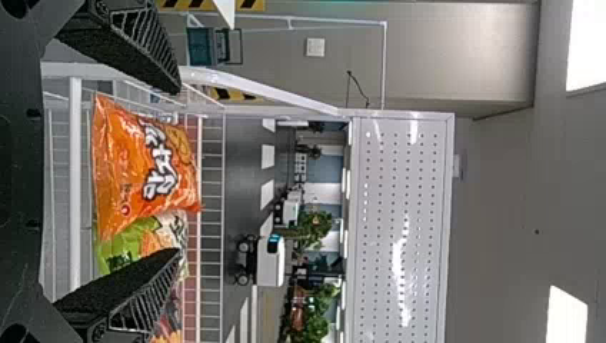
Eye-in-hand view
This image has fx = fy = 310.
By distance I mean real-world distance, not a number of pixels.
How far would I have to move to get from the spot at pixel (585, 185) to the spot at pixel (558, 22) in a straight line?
around 1.05 meters
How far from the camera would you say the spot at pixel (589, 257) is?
around 1.63 meters
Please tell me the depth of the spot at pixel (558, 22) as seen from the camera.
around 1.94 meters
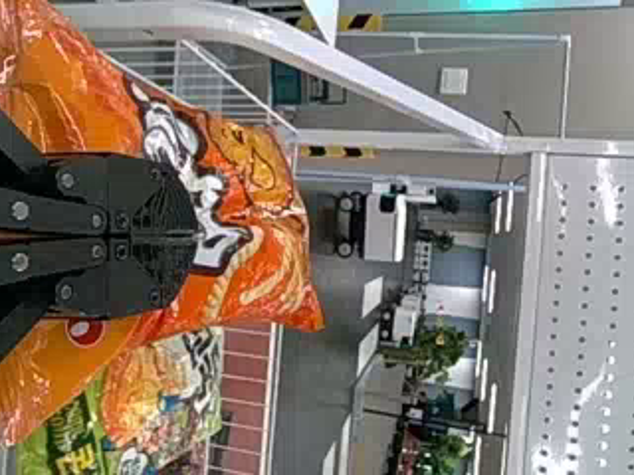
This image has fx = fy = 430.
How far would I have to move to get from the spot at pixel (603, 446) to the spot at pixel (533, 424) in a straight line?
around 0.06 meters
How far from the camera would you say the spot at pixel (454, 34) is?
around 1.99 meters
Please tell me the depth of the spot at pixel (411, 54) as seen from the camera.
around 2.02 meters
